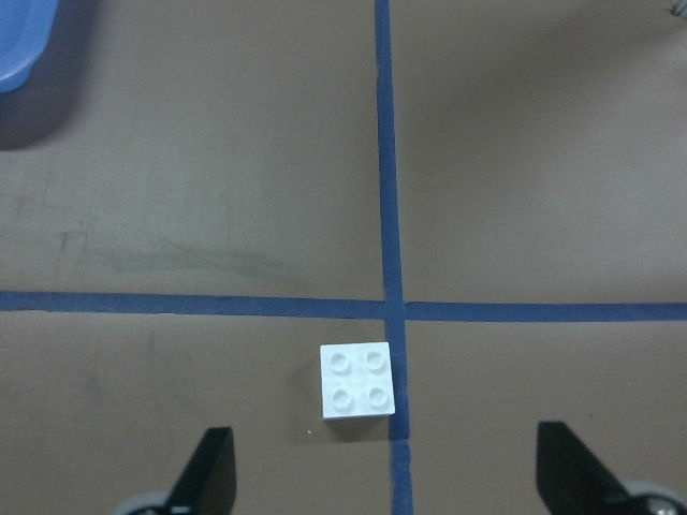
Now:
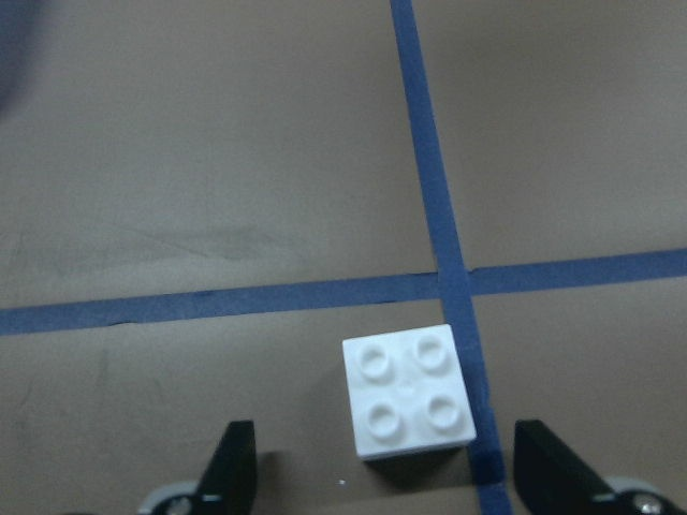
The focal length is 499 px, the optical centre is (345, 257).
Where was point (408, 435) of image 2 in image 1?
[355, 408]
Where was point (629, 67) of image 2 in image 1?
[538, 164]
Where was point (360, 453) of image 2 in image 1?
[325, 416]
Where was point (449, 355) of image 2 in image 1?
[385, 362]
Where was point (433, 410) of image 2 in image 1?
[371, 395]
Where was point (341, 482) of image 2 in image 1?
[309, 432]
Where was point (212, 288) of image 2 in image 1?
[229, 294]
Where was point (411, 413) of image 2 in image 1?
[358, 396]
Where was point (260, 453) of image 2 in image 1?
[258, 410]
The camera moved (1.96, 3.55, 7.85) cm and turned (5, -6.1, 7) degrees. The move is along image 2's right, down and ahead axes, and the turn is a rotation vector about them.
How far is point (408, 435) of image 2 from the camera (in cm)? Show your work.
Same point in image 1: (355, 408)
Lens distortion: small
Without the rotation = (355, 408) rotated by (-5, 6.1, -7) degrees = (431, 453)
Disparity in x = 431 − 408 = 23 px
Pixels from centre = 431 − 345 = 86 px
Depth = (focal length × move right − pixels from centre × move ahead) / disparity = (499 × 1.96 − 86 × 7.85) / 23 = (978.04 − 675.1) / 23 = 302.94 / 23 = 13.2 cm
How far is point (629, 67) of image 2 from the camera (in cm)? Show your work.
Same point in image 1: (538, 164)
Lens distortion: small
Without the rotation = (538, 164) rotated by (-5, 6.1, -7) degrees = (588, 178)
Disparity in y = 178 − 67 = 111 px
Pixels from centre = 178 − 257 = -79 px
Depth = (focal length × move down − pixels from centre × move ahead) / disparity = (499 × 3.55 − (-79) × 7.85) / 111 = (1771.45 − (-620.15)) / 111 = 2391.6 / 111 = 21.5 cm
